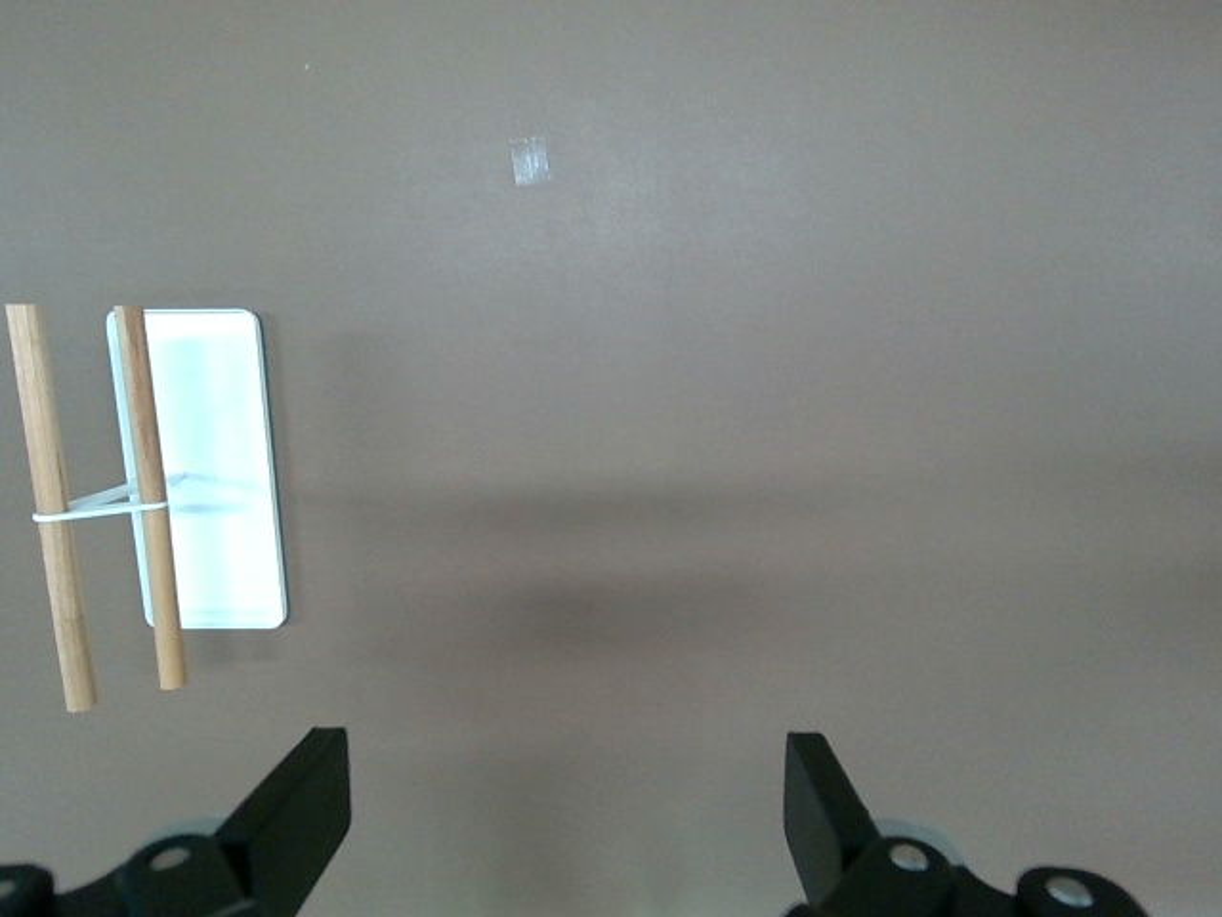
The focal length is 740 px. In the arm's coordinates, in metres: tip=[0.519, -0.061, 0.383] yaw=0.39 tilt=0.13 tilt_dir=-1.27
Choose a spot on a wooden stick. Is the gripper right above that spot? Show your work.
Wooden stick: at (31, 362)
Where the gripper would land: (608, 436)
Gap right in the image ≈ -0.315 m
Gap up in the image ≈ 0.072 m
Image right, in the arm's axes = (cos(yaw), sin(yaw)) = (cos(0.39), sin(0.39)) = (0.925, 0.380)
Image up, in the arm's axes = (-sin(yaw), cos(yaw)) = (-0.380, 0.925)
Move = gap right × image right + gap up × image up = -0.315 × (0.925, 0.380) + 0.072 × (-0.380, 0.925) = (-0.319, -0.053) m
Target = tip + move = (0.519, -0.061) + (-0.319, -0.053) = (0.200, -0.114) m
Distance to move = √((-0.319)² + (-0.053)²) = 0.323 m
Lined up (within 0.02 m)? 0.323 ≥ 0.02, so no
